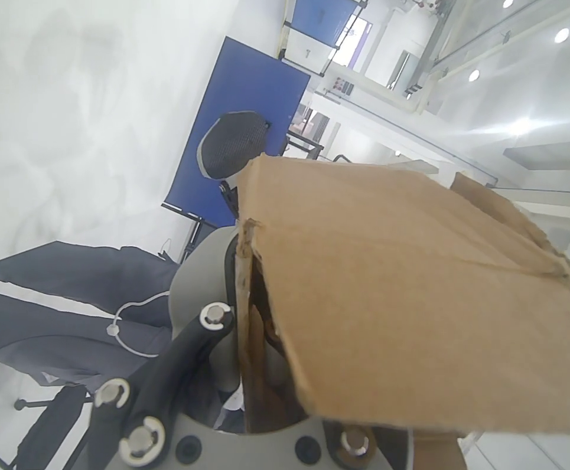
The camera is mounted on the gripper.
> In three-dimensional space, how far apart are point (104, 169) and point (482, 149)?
622.6 centimeters
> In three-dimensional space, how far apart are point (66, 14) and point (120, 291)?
77.8 centimeters
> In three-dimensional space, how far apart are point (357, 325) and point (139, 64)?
36.0 centimeters
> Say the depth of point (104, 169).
31.3 centimeters
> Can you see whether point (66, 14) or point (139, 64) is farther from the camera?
Point (139, 64)
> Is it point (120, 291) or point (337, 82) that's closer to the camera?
Point (120, 291)
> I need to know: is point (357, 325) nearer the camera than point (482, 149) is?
Yes
